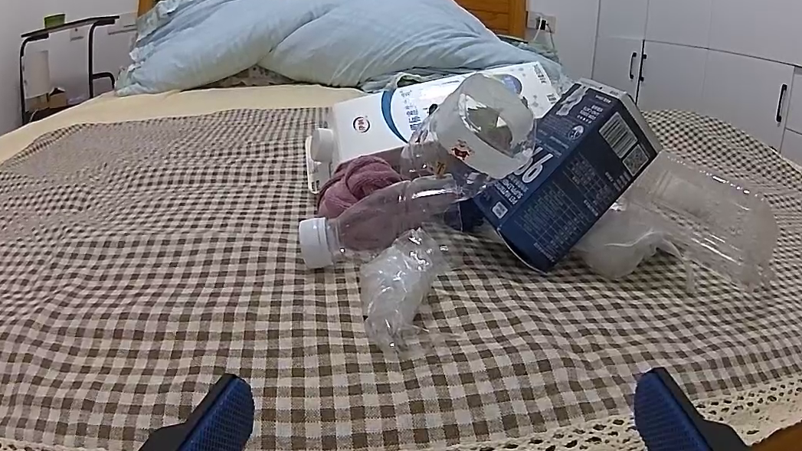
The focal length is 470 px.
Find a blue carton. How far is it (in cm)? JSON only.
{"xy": [595, 142], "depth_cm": 30.1}
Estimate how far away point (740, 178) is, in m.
0.679
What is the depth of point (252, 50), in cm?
132.7
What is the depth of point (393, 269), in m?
0.262
